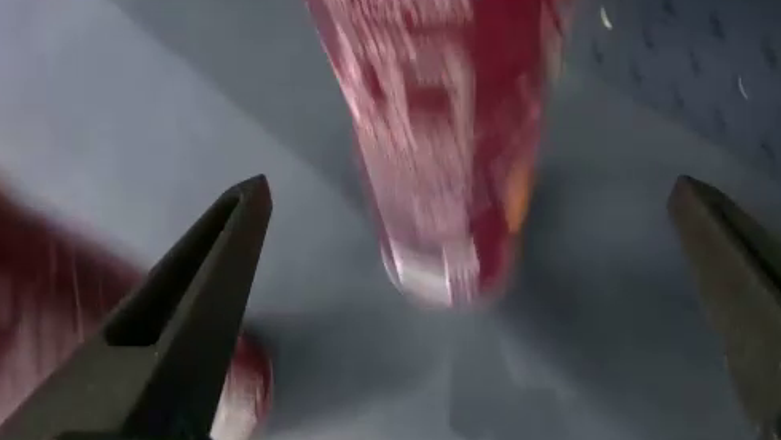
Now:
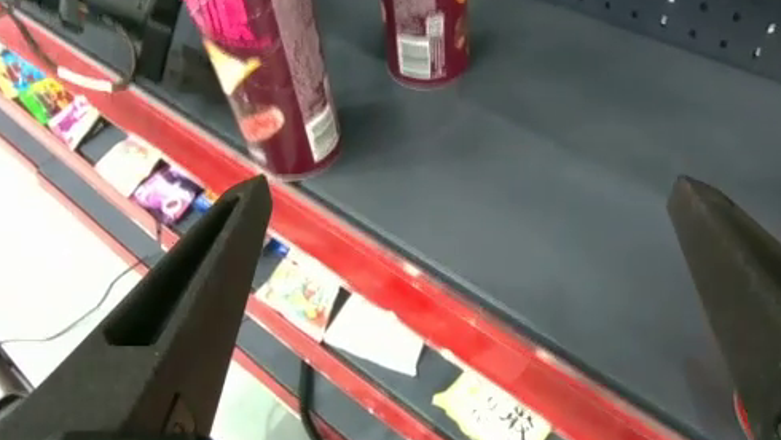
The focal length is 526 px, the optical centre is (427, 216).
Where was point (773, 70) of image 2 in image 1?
out of view
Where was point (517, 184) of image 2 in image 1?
out of view
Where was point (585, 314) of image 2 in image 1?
out of view
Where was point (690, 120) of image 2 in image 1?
out of view
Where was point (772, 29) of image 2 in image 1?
out of view
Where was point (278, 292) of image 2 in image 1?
hidden
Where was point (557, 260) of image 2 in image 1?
out of view
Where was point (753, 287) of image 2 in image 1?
on the gripper
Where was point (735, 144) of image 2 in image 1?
out of view
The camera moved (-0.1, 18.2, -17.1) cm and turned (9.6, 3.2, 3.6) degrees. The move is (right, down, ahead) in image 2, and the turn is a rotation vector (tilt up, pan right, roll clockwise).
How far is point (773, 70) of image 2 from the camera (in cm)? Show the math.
Match in image 1: out of view, so can't triangulate
Estimated depth ≈ 40.4 cm
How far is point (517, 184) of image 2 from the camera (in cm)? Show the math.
Match in image 1: out of view, so can't triangulate
Estimated depth ≈ 34.6 cm
